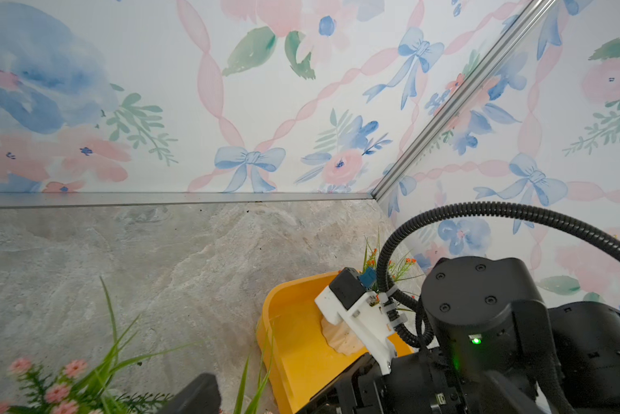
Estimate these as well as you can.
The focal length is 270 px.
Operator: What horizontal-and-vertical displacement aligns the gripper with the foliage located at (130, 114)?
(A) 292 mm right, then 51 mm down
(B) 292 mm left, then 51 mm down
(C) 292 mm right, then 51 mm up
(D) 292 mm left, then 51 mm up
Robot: D
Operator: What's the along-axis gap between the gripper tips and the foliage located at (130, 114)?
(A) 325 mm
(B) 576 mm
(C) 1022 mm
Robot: A
